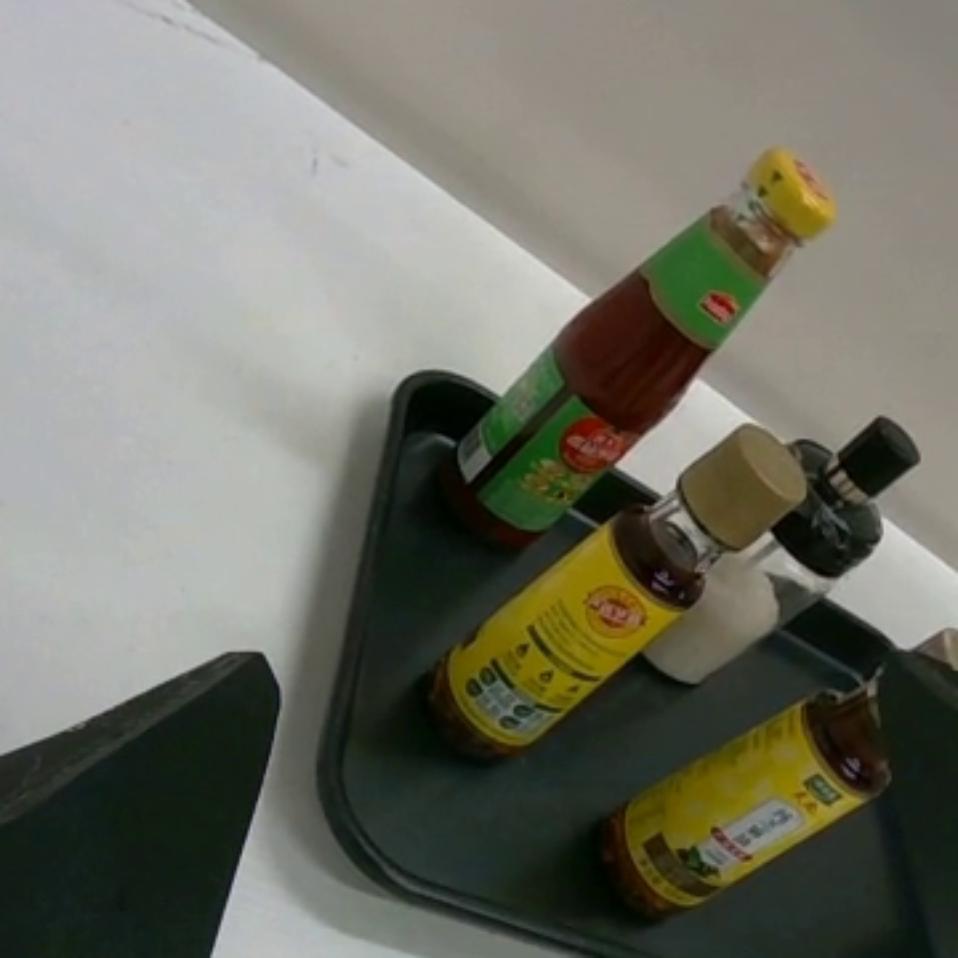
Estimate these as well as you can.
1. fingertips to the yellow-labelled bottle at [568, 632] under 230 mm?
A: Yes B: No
A
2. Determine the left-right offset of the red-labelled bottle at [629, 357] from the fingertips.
right by 13 mm
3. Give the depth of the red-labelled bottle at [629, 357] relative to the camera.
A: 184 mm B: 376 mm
B
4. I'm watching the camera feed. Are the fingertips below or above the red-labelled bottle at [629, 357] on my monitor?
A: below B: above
A
